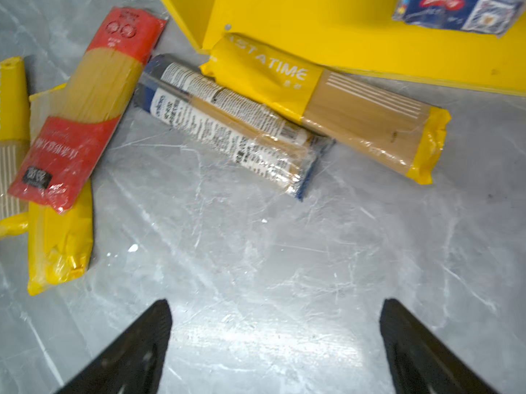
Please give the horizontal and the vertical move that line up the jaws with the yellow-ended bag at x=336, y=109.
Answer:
Shift it 75 mm right and 21 mm up.
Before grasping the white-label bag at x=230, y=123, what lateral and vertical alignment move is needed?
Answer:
Slide 48 mm left and 4 mm up.
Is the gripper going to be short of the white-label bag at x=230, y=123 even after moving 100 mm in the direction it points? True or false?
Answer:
True.
